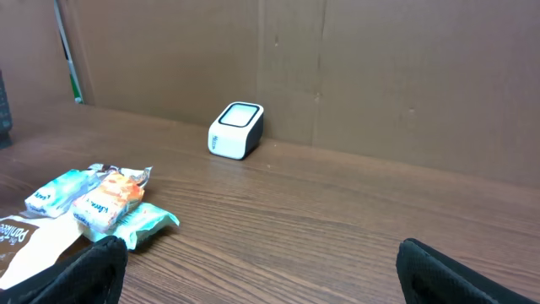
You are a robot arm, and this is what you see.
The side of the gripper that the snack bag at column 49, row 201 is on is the left.
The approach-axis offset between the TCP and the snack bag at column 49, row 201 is 20.7cm.
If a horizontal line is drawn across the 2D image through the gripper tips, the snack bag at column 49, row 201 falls above it.
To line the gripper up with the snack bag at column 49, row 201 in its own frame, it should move 27.3cm left and 12.6cm down.
